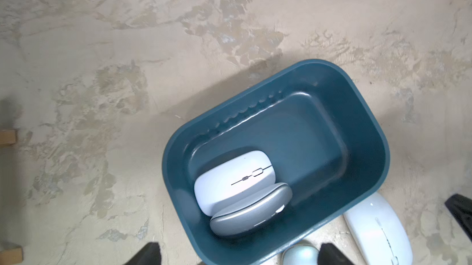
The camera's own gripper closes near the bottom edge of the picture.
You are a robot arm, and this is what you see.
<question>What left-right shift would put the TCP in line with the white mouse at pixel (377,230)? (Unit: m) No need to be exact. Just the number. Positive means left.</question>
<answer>-0.17</answer>
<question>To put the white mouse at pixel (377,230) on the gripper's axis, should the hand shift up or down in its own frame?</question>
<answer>down</answer>
